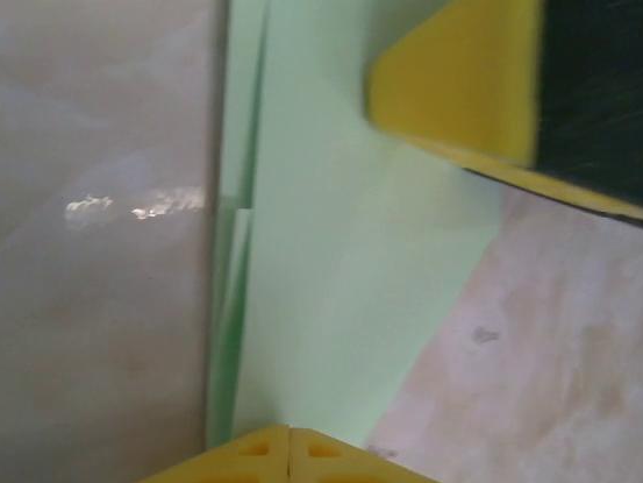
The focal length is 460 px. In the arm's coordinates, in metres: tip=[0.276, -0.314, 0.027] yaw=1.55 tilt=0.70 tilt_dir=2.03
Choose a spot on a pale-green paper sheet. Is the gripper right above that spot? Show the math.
Pale-green paper sheet: pixel (370, 229)
Where the gripper would land: (261, 430)
Offset right in the picture ≈ 0.031 m
Offset up in the picture ≈ 0.044 m
Picture right, in the arm's axes = (cos(yaw), sin(yaw)) = (cos(1.55), sin(1.55)) = (0.021, 1.000)
Picture up, in the arm's axes = (-sin(yaw), cos(yaw)) = (-1.000, 0.021)
Move = offset right × picture right + offset up × picture up = 0.031 × (0.021, 1.000) + 0.044 × (-1.000, 0.021) = (-0.043, 0.032) m
Goal = tip + move = (0.276, -0.314) + (-0.043, 0.032) = (0.233, -0.282) m
Length of the move = √((-0.043)² + 0.032²) = 0.054 m
Lined up (within 0.02 m)? 0.054 ≥ 0.02, so no
